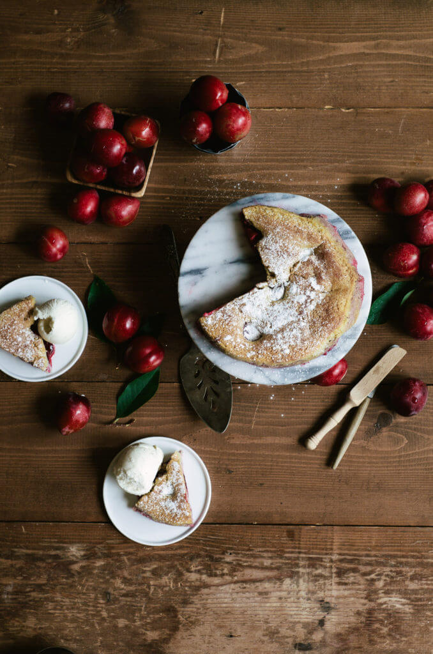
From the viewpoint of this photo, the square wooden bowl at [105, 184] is 94.2 centimetres away.
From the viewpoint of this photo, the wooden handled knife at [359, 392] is 95.2 centimetres away.
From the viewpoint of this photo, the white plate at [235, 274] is 88.4 centimetres away.
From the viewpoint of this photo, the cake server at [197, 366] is 95.4 centimetres away.
